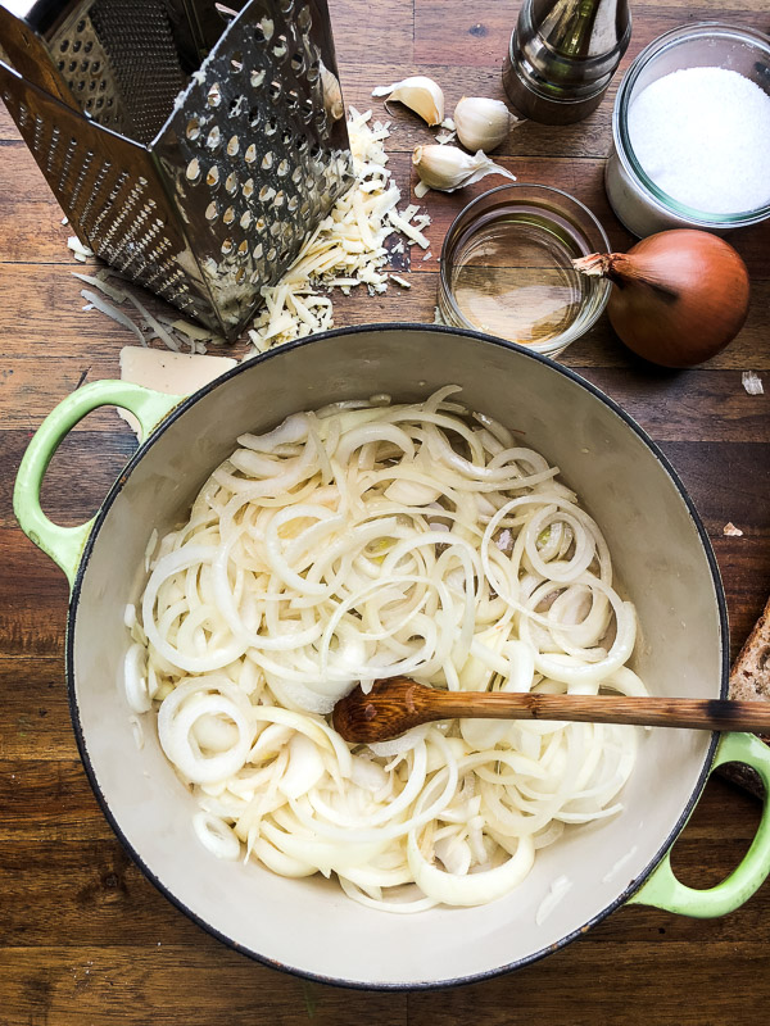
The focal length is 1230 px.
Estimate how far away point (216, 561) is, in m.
0.49
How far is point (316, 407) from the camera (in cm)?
51.3
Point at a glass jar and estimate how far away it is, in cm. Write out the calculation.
Location: (522, 267)
Edge pixels: (457, 217), (594, 322)
Apparent size = √((594 − 457)² + (322 − 217)²) = 173 px
True size ≈ 7.6 cm
Distance = focal length × true size ÷ apparent size = 1230 × 7.6 ÷ 173 = 54.0 cm
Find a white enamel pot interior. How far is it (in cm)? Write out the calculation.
Location: (643, 572)
Edge pixels: (238, 947), (571, 377)
Apparent size = √((571 − 238)² + (947 − 377)²) = 660 px
True size ≈ 25.2 cm
Distance = focal length × true size ÷ apparent size = 1230 × 25.2 ÷ 660 = 47.0 cm
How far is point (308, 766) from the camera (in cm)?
49.0
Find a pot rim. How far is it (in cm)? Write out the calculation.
Location: (127, 476)
Edge pixels: (317, 337), (461, 984)
Apparent size = √((461 − 317)² + (984 − 337)²) = 663 px
True size ≈ 23.4 cm
Distance = focal length × true size ÷ apparent size = 1230 × 23.4 ÷ 663 = 43.4 cm
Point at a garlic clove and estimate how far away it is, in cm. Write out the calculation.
Location: (452, 168)
Edge pixels: (415, 166), (515, 176)
Apparent size = √((515 − 415)² + (176 − 166)²) = 100 px
True size ≈ 4.3 cm
Distance = focal length × true size ÷ apparent size = 1230 × 4.3 ÷ 100 = 52.9 cm
